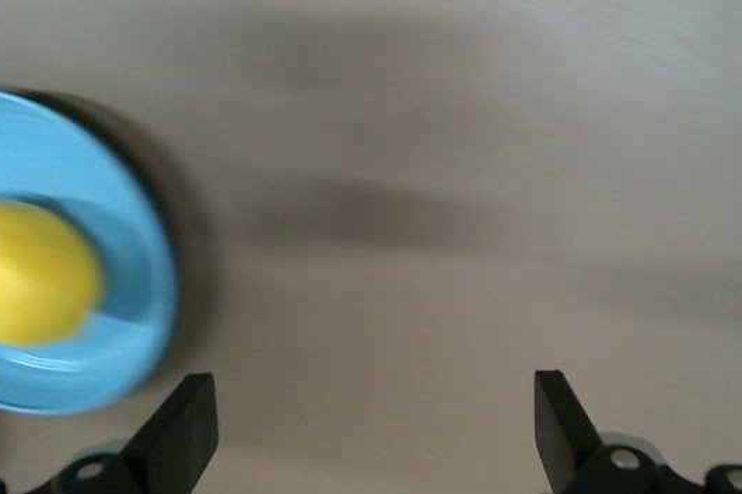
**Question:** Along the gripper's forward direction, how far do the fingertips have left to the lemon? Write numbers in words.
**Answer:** Five inches

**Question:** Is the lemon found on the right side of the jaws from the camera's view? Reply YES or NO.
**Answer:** NO

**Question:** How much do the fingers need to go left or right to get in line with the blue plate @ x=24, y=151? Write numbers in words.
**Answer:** Eight inches to the left

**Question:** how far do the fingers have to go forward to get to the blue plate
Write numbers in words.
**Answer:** Six inches

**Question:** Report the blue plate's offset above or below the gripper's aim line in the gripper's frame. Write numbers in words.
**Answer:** Two inches up

